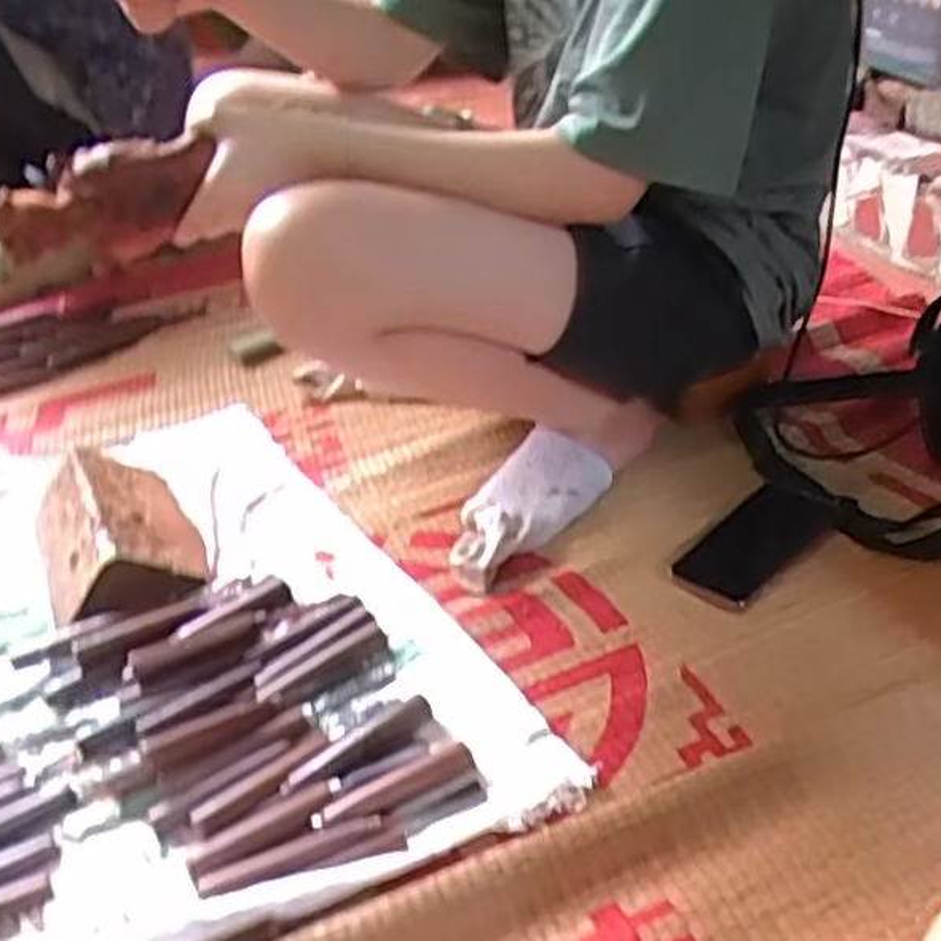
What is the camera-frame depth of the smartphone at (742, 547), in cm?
88.2
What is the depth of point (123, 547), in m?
0.913
